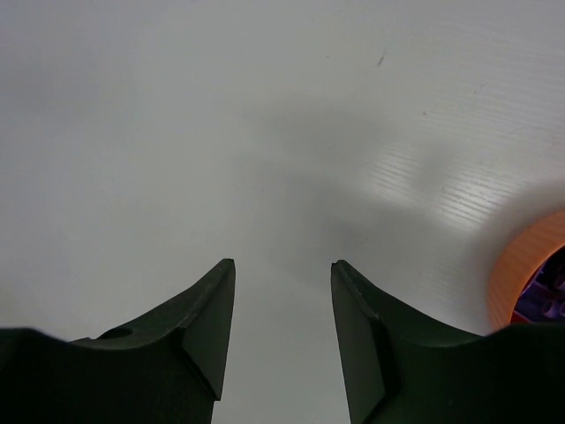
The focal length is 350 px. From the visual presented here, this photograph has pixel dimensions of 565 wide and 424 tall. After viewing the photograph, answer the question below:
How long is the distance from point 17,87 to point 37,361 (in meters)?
0.556

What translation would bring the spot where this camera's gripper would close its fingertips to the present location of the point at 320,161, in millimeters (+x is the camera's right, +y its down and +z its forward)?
(31, -71, 161)

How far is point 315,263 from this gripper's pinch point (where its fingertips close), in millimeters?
176

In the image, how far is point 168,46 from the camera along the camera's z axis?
0.357 m

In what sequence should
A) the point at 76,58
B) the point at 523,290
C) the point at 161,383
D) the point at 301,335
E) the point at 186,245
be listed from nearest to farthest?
the point at 161,383
the point at 523,290
the point at 301,335
the point at 186,245
the point at 76,58

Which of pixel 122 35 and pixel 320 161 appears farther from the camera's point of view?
pixel 122 35

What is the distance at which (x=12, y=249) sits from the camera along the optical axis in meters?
0.481

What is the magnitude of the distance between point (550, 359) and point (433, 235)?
10.51 inches

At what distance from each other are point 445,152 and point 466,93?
0.047 m

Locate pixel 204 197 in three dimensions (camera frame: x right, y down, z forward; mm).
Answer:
(-87, -20, 358)

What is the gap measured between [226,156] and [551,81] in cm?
27.0

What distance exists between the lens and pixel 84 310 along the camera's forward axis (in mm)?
439

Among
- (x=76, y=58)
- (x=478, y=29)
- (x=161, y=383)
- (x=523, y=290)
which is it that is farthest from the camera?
(x=76, y=58)

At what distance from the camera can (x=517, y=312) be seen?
20.4 cm

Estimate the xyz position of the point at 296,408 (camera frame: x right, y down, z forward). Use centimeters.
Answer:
(0.7, 19.1, 34.3)

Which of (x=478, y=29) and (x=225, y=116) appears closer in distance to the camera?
(x=478, y=29)

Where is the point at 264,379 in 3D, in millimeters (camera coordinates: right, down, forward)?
(-25, 166, 353)

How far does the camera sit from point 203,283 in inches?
4.50

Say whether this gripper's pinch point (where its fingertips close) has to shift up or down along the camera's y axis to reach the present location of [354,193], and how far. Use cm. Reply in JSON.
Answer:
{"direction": "up", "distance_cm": 4.2}

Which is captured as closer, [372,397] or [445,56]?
[372,397]

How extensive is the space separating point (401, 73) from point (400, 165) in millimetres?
74

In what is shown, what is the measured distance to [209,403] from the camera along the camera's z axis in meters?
0.098

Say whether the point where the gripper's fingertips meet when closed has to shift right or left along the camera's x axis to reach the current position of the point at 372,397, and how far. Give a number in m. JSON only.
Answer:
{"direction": "right", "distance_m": 0.022}

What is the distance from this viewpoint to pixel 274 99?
1.051ft

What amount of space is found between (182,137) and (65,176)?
0.602 ft

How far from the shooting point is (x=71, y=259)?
43.9 cm

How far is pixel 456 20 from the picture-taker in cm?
26.2
